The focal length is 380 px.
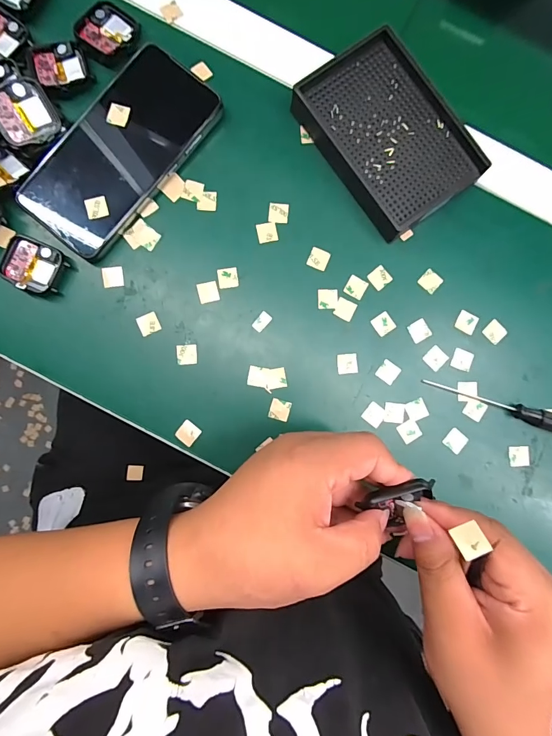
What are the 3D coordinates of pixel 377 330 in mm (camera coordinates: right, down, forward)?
(81, -30, 300)

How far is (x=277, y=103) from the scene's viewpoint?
1.005ft

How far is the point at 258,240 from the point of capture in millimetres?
302

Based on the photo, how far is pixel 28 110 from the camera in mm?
278

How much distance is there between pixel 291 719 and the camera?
176 millimetres

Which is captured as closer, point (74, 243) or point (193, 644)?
point (193, 644)

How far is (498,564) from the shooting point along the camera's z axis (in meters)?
0.196

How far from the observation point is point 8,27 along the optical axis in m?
0.296

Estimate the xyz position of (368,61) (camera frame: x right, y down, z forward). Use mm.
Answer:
(72, -239, 295)

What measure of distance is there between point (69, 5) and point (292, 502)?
1.341 feet

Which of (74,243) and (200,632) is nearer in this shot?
(200,632)

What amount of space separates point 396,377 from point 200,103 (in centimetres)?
26.2

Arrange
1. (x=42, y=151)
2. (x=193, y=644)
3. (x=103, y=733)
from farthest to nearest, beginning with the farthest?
(x=42, y=151)
(x=193, y=644)
(x=103, y=733)

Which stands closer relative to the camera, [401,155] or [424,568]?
[424,568]

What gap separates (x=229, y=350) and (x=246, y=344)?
0.014 m

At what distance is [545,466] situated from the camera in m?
0.298

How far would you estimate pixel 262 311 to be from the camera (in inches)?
11.83

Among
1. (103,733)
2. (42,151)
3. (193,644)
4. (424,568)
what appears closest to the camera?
(103,733)

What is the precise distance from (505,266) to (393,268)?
0.294 ft

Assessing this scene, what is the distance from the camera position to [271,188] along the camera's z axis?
305 millimetres

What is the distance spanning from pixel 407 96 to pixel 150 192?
0.704 ft

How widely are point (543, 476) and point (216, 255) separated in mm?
312

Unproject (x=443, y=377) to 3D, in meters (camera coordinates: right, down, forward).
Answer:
(0.133, 0.008, 0.300)
